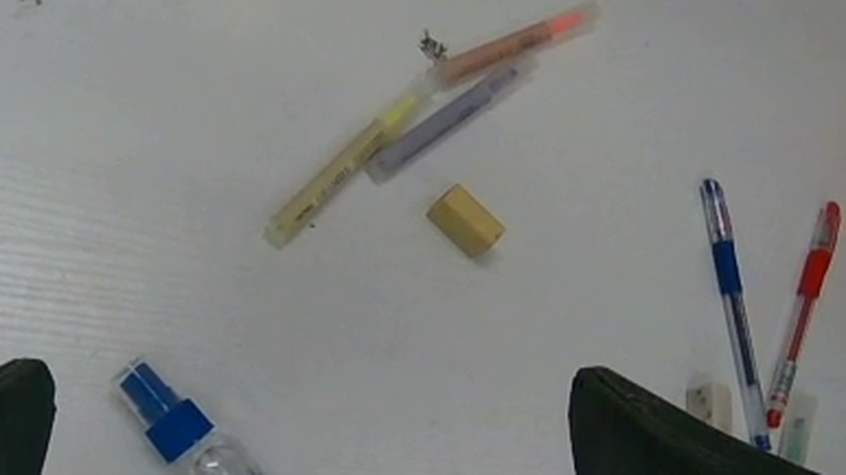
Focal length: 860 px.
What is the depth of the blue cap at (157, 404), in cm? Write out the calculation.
Physical size ≈ 4.0 cm
Opposite edges: (127, 366), (191, 447)
Apparent size = sqrt((191 - 127)^2 + (447 - 366)^2) = 103 px
Depth = focal length * physical size / apparent size = 860 * 4.0 / 103 = 33.4 cm
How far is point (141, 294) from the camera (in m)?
0.359
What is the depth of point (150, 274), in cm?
36.3
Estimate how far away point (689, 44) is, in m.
0.504
